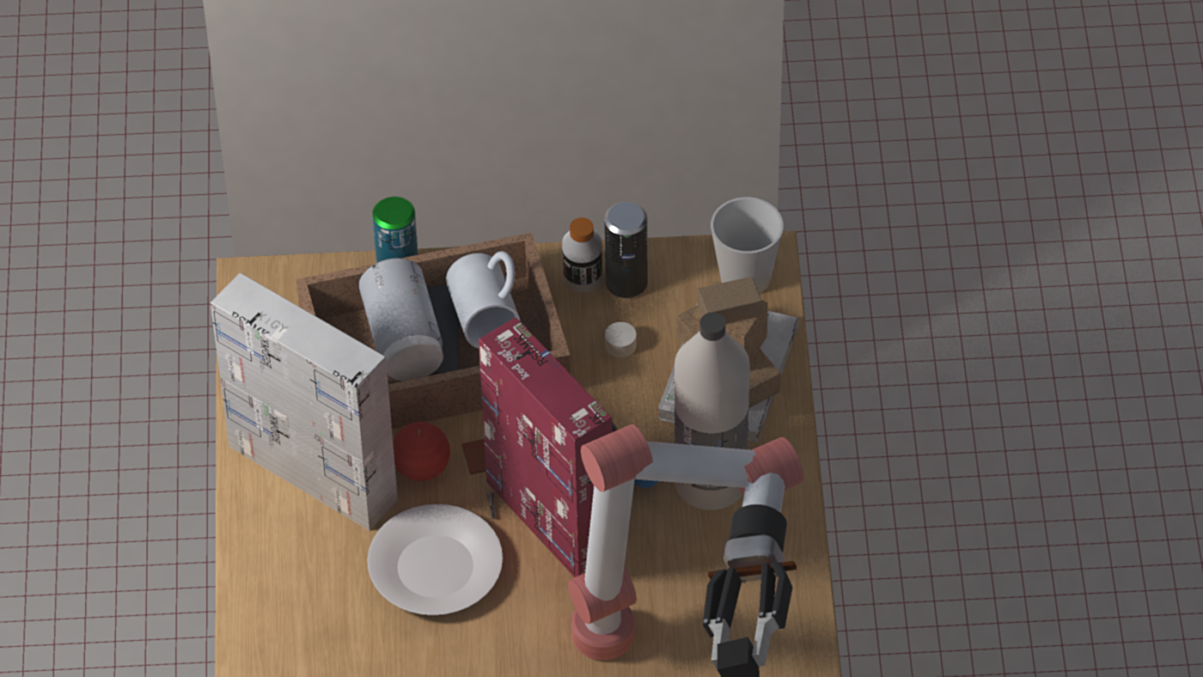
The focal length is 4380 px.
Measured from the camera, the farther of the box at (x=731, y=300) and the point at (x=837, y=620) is the point at (x=837, y=620).
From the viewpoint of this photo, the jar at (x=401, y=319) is 5.32 m away.
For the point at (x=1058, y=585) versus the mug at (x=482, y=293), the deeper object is the point at (x=1058, y=585).
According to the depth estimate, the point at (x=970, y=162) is 6.73 m from the camera.
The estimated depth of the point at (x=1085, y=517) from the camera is 6.31 m.
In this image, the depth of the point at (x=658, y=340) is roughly 5.46 m.
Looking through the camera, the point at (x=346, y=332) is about 5.47 m away.
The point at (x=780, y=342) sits 5.42 m from the camera.
